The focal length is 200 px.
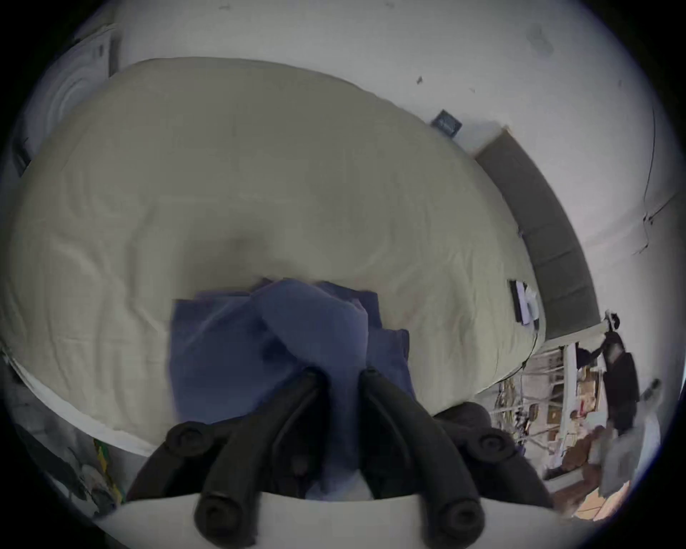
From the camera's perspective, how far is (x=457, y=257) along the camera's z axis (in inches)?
15.61

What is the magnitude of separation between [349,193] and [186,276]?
0.260m

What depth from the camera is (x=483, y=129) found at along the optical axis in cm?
83.8

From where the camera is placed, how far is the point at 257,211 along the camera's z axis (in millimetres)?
231

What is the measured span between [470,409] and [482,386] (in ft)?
0.232

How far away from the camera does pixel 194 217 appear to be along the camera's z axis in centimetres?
19.2

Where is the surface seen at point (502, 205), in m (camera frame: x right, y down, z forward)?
(0.756, -0.332, 0.733)

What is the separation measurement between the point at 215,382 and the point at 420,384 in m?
0.260

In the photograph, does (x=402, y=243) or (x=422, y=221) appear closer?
(x=402, y=243)

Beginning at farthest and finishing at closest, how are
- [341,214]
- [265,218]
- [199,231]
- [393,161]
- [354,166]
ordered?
[393,161] → [354,166] → [341,214] → [265,218] → [199,231]

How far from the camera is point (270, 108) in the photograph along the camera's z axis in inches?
12.56

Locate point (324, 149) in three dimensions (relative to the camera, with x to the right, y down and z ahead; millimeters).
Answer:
(-36, -235, 330)

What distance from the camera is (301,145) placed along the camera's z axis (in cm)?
30.8

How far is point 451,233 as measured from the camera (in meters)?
0.420

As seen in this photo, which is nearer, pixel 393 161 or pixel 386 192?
pixel 386 192

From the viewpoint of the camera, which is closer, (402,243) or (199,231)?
(199,231)

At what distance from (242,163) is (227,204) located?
8.3 centimetres

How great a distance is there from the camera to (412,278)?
0.309 meters

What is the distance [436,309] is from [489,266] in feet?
1.002

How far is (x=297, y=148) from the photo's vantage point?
300 millimetres

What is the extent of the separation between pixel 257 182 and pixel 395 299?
25.4 centimetres

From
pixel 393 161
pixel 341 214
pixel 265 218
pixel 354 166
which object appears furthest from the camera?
pixel 393 161

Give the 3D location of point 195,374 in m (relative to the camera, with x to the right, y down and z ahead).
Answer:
(-0.132, 0.089, 0.135)
